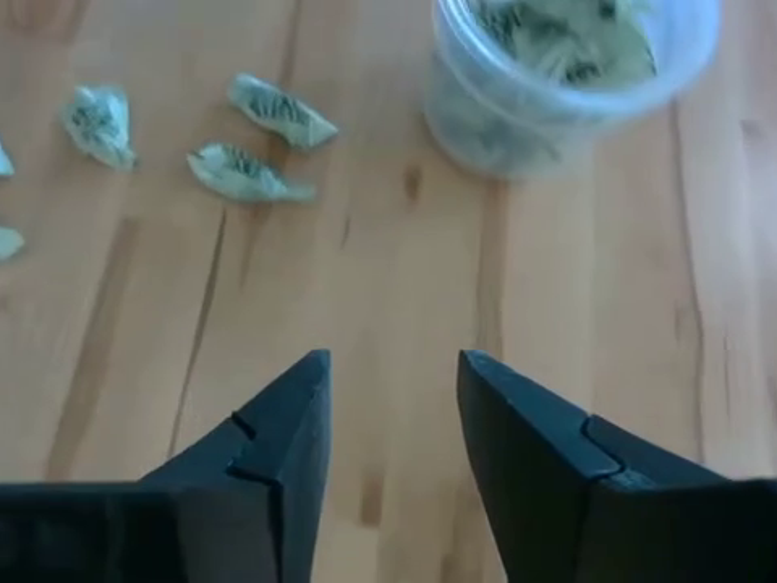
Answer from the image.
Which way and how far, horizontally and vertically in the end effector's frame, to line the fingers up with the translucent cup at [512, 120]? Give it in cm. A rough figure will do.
right by 5, then up by 5

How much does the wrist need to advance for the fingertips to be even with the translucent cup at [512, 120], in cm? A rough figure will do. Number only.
12

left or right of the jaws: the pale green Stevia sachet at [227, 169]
left

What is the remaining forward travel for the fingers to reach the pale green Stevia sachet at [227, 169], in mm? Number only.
141

